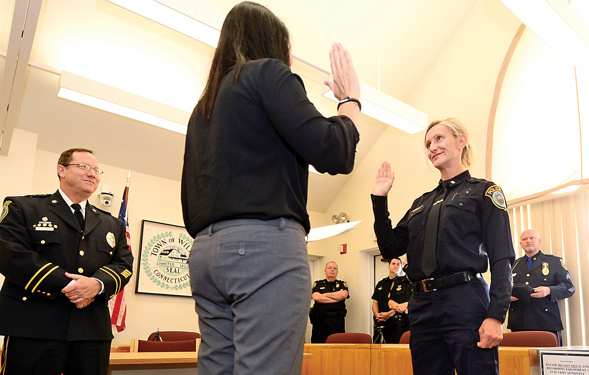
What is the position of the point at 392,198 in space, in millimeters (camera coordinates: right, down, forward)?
(1428, 160, 6938)

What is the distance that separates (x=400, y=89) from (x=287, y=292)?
6.35 m

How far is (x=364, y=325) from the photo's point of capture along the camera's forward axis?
6.98 metres

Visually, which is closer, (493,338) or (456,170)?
(493,338)

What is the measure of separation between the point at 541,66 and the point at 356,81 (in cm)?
514

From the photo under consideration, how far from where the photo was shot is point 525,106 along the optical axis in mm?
5465

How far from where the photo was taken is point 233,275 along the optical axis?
88 cm

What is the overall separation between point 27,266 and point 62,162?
0.65 metres

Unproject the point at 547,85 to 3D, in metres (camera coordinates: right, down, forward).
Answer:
(2.81, -1.14, 5.33)

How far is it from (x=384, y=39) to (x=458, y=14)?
3.61 feet

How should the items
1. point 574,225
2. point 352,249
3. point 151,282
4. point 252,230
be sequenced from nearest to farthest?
point 252,230 < point 574,225 < point 151,282 < point 352,249

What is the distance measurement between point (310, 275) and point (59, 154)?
226 inches

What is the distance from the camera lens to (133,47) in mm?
5219

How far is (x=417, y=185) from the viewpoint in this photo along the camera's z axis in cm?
648

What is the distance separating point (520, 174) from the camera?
17.4 ft

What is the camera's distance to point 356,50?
6.21 meters

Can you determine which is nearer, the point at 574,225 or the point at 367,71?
the point at 574,225

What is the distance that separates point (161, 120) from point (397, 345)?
3.19 metres

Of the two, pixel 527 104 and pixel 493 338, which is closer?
pixel 493 338

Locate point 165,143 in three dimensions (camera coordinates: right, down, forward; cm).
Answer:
(-168, -57, 625)

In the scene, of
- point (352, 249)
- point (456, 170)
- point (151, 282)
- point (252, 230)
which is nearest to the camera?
point (252, 230)

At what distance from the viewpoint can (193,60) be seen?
18.5ft

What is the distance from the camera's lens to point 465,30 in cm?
639
